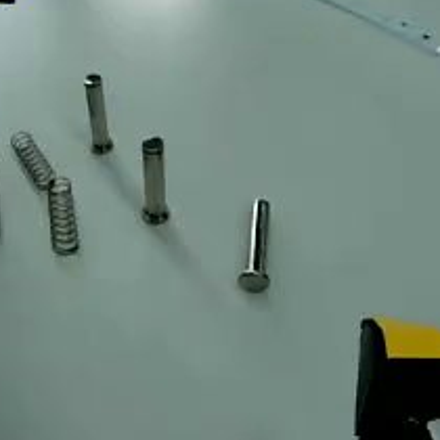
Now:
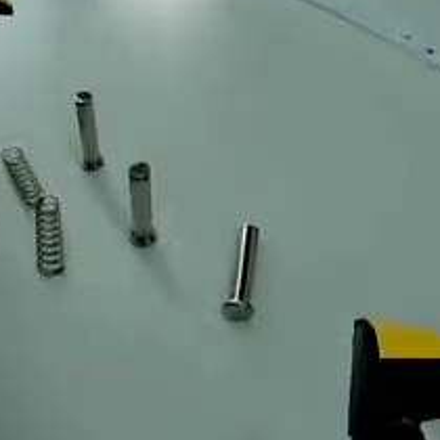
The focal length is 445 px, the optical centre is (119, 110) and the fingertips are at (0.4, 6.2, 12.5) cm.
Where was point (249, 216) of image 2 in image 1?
[259, 192]
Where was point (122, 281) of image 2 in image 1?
[134, 260]
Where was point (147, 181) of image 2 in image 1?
[161, 156]
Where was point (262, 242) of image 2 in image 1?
[274, 216]
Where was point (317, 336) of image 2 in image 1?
[328, 313]
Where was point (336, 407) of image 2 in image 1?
[345, 400]
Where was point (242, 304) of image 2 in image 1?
[257, 275]
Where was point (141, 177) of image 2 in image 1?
[154, 151]
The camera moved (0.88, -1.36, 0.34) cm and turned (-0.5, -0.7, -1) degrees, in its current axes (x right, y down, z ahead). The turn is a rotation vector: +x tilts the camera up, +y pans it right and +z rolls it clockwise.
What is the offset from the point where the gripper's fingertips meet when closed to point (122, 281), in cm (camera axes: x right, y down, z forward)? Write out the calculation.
In image 1: (134, 260)
Lens distortion: too large to triangulate
Depth by eye ≈ 23.8 cm
Right of the camera ≈ 0.2 cm
Down from the camera ≈ 9.6 cm
Offset = (right, down, depth) - fingertips = (0.2, 9.6, 23.8) - (0.4, 6.2, 12.5) = (-0.2, 3.4, 11.3) cm
Would the fingertips close on that exact spot? no
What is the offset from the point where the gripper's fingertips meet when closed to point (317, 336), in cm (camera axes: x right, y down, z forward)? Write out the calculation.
In image 1: (328, 313)
Lens distortion: too large to triangulate
Depth by eye ≈ 19.7 cm
Right of the camera ≈ 10.5 cm
Down from the camera ≈ 11.9 cm
Offset = (right, down, depth) - fingertips = (10.5, 11.9, 19.7) - (0.4, 6.2, 12.5) = (10.1, 5.7, 7.2) cm
Would the fingertips close on that exact spot? no
